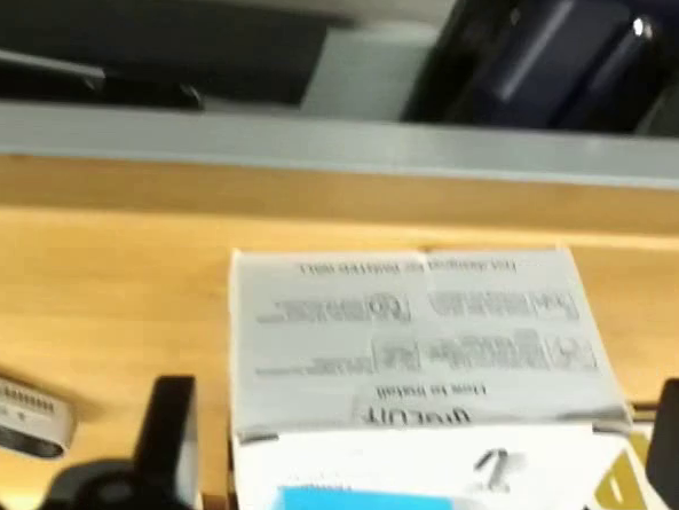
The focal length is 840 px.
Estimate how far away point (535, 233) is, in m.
0.344
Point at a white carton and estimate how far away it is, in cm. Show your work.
Pixel: (426, 385)
Edge pixels: (233, 401), (622, 396)
Size in the image = sqrt((622 - 233)^2 + (401 - 396)^2) = 389 px
Real size ≈ 13.1 cm
Distance = focal length * real size / size in the image = 840 * 13.1 / 389 = 28.3 cm
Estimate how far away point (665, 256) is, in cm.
35.9
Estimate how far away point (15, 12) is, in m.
0.378
